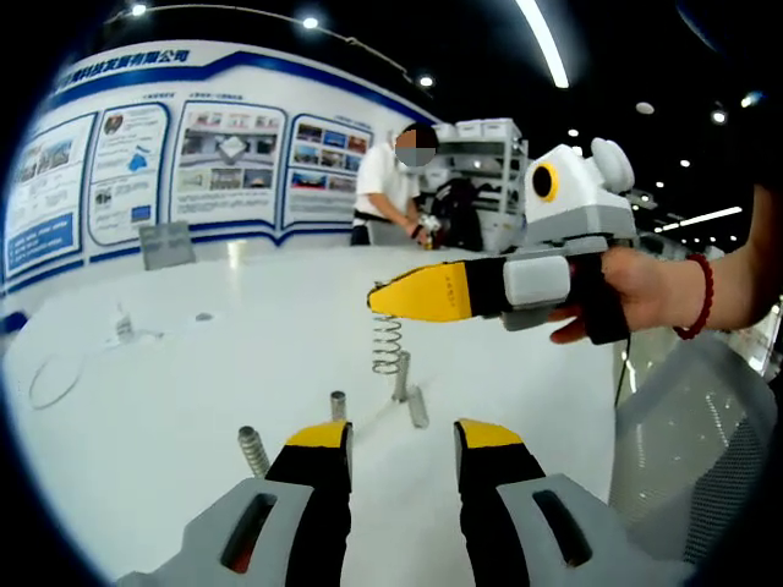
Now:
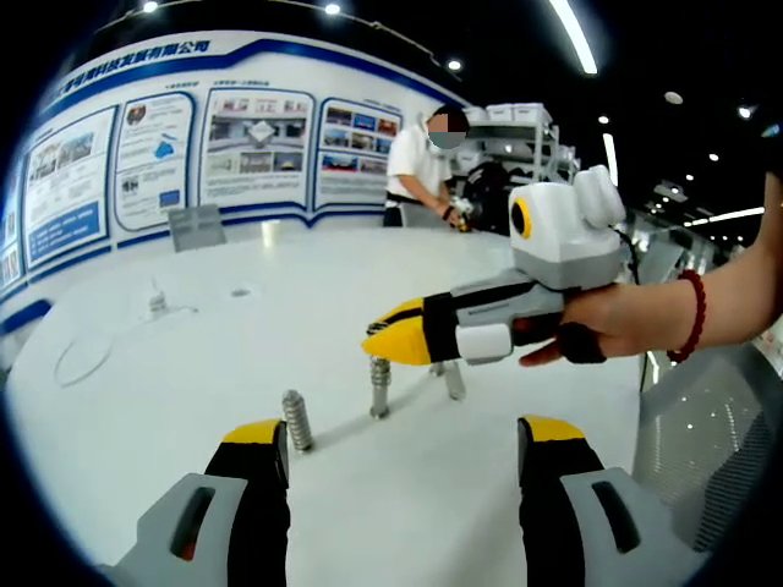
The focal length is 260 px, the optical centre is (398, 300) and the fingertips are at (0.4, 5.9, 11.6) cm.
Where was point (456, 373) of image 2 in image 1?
[419, 400]
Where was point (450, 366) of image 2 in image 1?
[413, 392]
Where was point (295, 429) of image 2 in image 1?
[256, 464]
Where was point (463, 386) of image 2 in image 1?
[426, 414]
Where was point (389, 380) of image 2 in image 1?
[345, 414]
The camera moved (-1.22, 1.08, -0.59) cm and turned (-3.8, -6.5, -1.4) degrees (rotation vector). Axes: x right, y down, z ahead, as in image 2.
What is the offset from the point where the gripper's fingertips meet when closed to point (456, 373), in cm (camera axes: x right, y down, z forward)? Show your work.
In image 1: (419, 400)
Lens distortion: too large to triangulate
Depth by eye ≈ 26.3 cm
Right of the camera ≈ 6.2 cm
Down from the camera ≈ 7.8 cm
Offset = (right, down, depth) - fingertips = (6.2, 7.8, 26.3) - (0.4, 5.9, 11.6) = (5.8, 1.9, 14.7) cm
Would closing now pinch that exact spot? no
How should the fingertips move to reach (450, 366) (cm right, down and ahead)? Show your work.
In image 1: (413, 392)
Lens distortion: too large to triangulate
Depth by eye ≈ 27.8 cm
Right of the camera ≈ 5.8 cm
Down from the camera ≈ 7.3 cm
Offset = (right, down, depth) - fingertips = (5.8, 7.3, 27.8) - (0.4, 5.9, 11.6) = (5.4, 1.4, 16.2) cm
Would closing now pinch that exact spot? no
